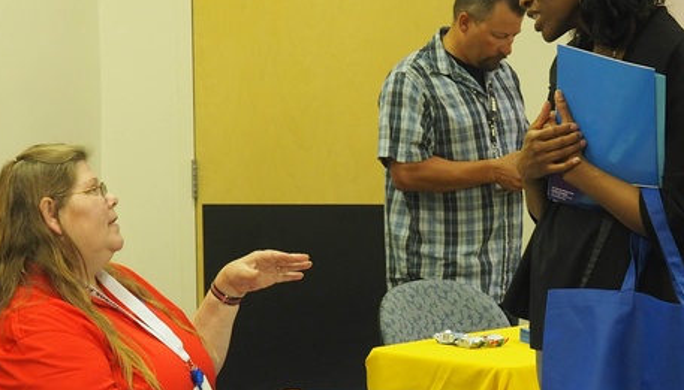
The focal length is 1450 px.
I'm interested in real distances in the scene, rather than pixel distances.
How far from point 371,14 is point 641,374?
3.10 m

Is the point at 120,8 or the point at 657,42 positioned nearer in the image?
the point at 657,42

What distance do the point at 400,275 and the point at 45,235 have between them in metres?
1.63

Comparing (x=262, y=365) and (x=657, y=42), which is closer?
(x=657, y=42)

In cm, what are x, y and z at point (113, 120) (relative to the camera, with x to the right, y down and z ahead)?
(-83, -27, 532)

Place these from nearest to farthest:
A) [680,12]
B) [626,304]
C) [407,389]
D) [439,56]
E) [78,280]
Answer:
[626,304] < [78,280] < [407,389] < [439,56] < [680,12]

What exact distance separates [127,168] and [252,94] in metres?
0.53

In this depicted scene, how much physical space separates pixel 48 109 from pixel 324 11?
42.7 inches

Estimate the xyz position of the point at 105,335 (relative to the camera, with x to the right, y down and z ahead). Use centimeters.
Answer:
(-43, 25, 261)

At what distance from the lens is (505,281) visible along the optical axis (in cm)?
414

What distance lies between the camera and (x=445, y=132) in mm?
4024

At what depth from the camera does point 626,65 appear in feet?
7.34

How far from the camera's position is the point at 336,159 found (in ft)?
17.2

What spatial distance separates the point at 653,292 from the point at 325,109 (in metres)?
2.99

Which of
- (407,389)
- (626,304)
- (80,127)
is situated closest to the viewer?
(626,304)

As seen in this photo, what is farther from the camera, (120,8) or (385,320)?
(120,8)

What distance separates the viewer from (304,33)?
5.25 meters

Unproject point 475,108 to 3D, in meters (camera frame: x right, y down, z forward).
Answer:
(0.37, -0.24, 4.06)

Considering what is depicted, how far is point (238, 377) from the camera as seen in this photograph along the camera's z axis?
5.37 m

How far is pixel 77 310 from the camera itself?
8.55 ft

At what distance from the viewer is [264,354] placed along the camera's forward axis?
5365mm

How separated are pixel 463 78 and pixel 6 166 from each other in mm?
1664

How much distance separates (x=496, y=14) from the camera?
13.0 ft
